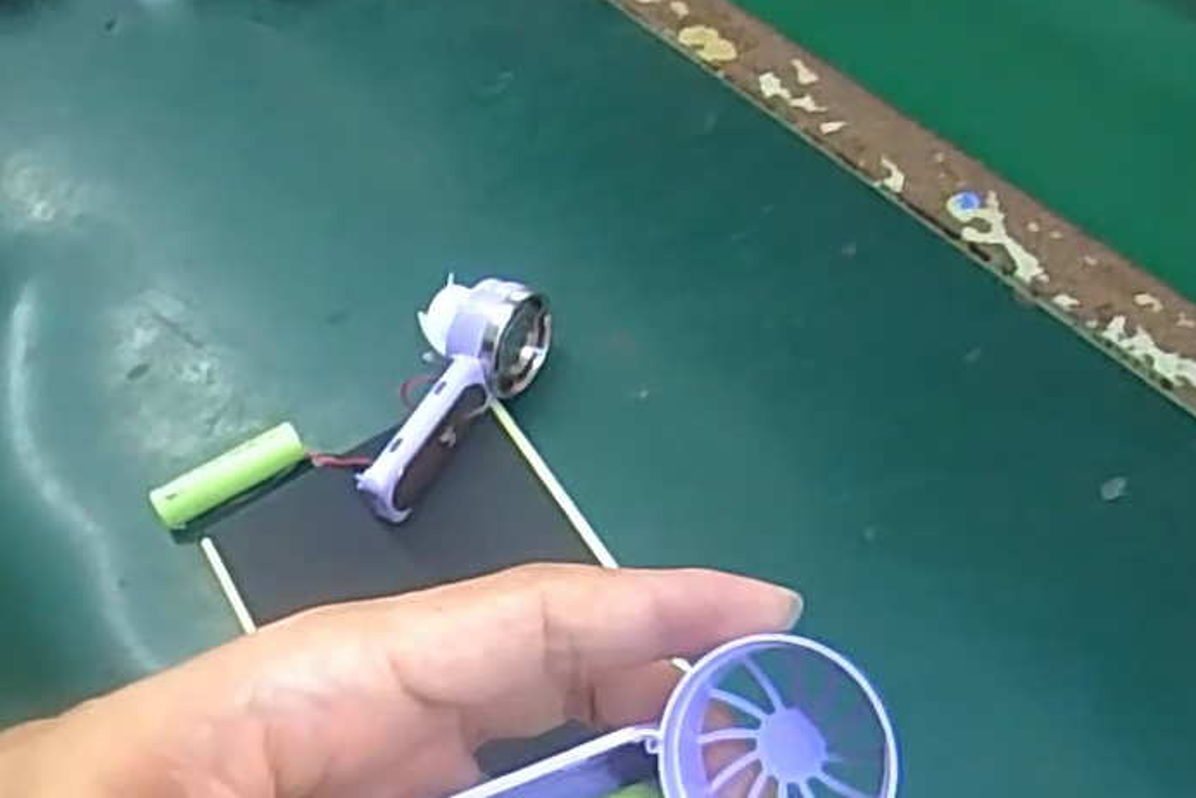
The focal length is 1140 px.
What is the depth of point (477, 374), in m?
0.38
